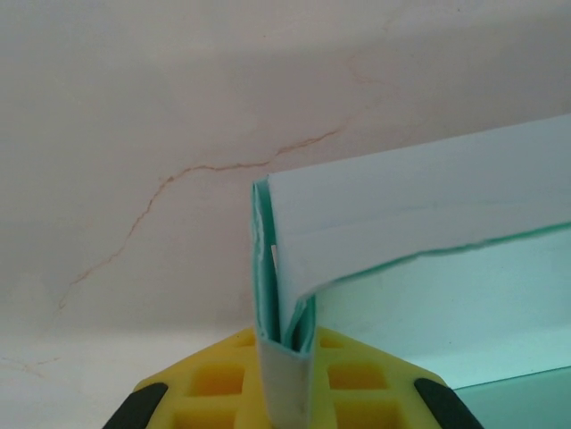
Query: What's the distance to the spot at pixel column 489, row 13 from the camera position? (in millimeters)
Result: 143 millimeters
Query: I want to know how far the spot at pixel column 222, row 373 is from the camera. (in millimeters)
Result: 71 millimeters
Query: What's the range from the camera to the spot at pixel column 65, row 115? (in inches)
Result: 5.5 inches
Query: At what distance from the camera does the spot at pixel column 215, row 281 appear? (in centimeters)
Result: 13.3 centimeters
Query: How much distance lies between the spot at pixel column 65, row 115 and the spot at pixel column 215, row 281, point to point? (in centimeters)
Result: 9.0 centimeters
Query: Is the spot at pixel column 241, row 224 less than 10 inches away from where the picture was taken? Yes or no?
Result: yes
